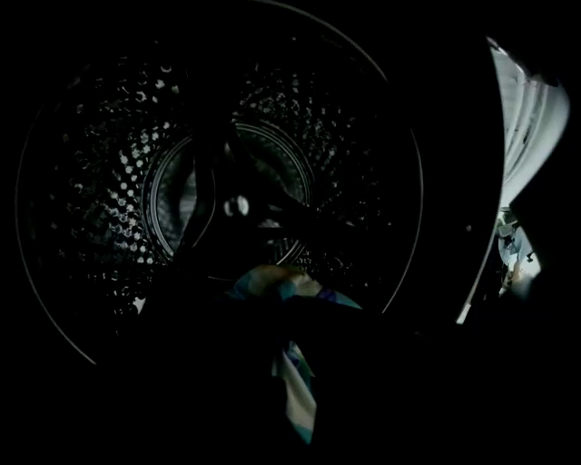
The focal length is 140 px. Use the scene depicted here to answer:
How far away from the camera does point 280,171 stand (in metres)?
0.428

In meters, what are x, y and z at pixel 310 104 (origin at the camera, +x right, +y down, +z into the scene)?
(0.048, -0.260, 0.221)

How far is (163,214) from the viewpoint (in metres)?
0.302

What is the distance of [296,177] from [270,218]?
167mm

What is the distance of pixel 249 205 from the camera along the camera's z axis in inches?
17.23

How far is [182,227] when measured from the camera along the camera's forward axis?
0.332 metres

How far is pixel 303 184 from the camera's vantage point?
18.02 inches

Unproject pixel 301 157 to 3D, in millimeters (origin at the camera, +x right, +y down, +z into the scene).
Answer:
(49, -242, 419)

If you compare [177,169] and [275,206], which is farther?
[275,206]

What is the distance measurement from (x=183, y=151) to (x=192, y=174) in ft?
0.230

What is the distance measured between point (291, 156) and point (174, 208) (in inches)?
15.19

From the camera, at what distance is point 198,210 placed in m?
0.332

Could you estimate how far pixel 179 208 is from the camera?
315 millimetres

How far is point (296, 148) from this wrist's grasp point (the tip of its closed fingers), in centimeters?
43.2

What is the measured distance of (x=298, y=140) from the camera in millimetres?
366

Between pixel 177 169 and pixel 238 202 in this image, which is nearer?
pixel 177 169

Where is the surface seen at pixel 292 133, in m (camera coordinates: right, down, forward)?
(0.017, -0.285, 0.349)

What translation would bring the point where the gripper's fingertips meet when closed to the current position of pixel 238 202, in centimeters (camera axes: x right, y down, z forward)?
(-16.4, -14.6, 31.1)

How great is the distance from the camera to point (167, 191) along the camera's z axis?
292 mm

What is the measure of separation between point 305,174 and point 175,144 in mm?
400

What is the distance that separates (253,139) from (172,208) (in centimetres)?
30.9

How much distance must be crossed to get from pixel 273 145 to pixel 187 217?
33.6 cm
